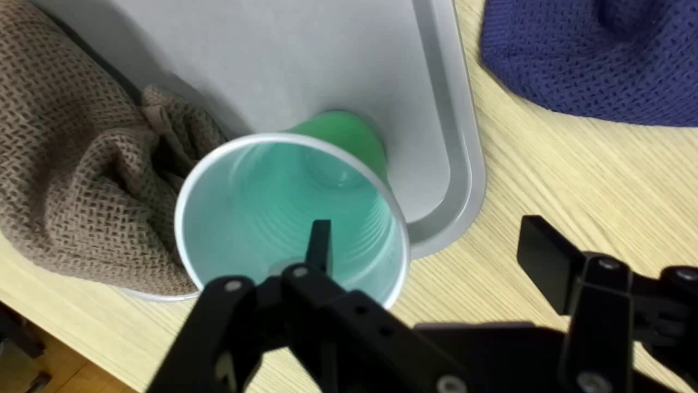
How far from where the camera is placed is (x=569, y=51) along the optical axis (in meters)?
0.208

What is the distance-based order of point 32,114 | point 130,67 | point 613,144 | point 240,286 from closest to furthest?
point 240,286, point 32,114, point 613,144, point 130,67

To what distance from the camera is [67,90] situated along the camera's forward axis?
0.709ft

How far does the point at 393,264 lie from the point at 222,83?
167 millimetres

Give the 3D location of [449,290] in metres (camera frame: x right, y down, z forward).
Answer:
(0.071, 0.073, 0.295)

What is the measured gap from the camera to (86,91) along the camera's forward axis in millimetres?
224

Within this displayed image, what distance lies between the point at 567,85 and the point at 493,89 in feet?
0.141

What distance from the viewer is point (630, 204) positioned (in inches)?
9.86

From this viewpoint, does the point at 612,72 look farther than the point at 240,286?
Yes

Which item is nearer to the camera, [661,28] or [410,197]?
[661,28]

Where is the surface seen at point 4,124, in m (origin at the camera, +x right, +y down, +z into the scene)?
(-0.174, -0.034, 0.199)

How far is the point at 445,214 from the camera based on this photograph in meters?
0.260

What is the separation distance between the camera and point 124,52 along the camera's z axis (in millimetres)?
256

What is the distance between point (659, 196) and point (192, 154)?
295 mm

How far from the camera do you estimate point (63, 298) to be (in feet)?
1.171

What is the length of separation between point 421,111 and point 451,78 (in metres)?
0.030

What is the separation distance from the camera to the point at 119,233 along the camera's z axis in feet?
0.665

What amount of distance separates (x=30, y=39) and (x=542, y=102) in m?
0.273

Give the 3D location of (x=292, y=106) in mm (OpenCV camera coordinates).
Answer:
(-38, -54, 254)

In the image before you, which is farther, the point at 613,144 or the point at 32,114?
the point at 613,144

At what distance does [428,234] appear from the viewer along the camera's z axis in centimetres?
26.3

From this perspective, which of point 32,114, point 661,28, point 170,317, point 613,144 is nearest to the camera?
point 661,28

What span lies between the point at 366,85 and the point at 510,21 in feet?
0.281
